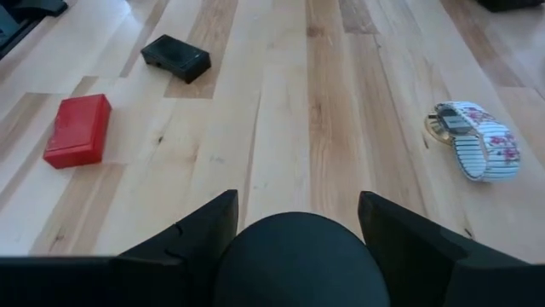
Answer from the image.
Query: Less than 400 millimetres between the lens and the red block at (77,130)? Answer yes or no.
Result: yes
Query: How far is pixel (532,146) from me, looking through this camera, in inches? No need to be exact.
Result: It's about 9 inches away.
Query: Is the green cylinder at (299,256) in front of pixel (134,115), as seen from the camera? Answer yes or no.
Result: yes
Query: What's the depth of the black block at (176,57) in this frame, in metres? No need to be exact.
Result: Maybe 0.26 metres.
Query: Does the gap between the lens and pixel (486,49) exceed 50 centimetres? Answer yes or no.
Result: no
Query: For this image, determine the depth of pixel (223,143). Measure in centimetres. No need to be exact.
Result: The camera is 22 centimetres from pixel (223,143).
